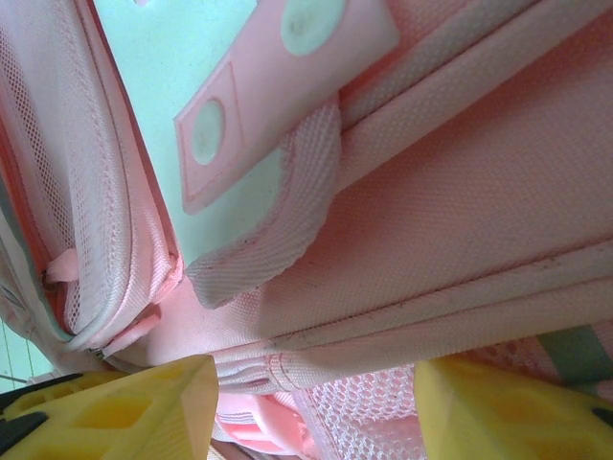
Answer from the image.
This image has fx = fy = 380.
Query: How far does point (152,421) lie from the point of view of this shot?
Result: Roughly 2.8 in
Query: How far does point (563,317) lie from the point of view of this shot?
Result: Roughly 2.7 in
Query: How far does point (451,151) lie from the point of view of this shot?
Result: Roughly 2.9 in
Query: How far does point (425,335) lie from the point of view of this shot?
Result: Roughly 3.2 in
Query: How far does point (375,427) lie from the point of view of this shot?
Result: Roughly 4.2 in
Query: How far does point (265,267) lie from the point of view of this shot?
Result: Roughly 3.4 in
